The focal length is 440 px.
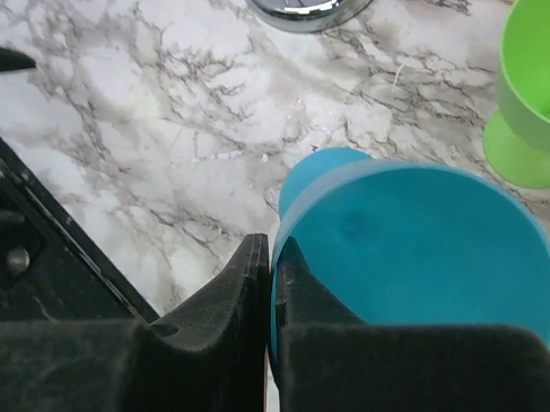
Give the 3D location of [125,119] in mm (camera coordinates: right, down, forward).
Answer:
(-155, -91, 463)

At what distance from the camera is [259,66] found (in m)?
0.415

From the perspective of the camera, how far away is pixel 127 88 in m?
0.468

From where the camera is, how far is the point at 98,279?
1.479ft

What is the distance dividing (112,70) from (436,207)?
428mm

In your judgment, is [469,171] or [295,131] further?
[295,131]

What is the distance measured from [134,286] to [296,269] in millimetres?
359

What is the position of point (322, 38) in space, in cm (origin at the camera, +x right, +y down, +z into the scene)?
(4.3, -15.2, 39.6)

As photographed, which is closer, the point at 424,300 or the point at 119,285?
the point at 424,300

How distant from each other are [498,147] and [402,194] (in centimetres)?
22.1

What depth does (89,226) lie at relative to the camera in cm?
46.1

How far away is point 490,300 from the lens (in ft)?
0.458

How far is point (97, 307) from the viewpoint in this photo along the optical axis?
1.460 feet

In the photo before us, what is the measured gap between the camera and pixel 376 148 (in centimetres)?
36.7

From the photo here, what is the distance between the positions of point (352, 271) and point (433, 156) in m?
0.212

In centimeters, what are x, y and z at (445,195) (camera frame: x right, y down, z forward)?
(5.6, -0.3, 14.3)

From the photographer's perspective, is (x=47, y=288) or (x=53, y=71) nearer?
(x=47, y=288)

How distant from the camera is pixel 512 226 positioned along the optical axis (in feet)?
0.423

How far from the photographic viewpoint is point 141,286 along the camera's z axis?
0.431 meters

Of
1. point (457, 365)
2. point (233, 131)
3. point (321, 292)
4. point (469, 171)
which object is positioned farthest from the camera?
point (233, 131)

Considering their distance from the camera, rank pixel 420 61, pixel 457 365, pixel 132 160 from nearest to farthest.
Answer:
pixel 457 365, pixel 420 61, pixel 132 160

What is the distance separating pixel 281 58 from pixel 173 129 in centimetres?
12.8

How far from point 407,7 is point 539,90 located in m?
0.159
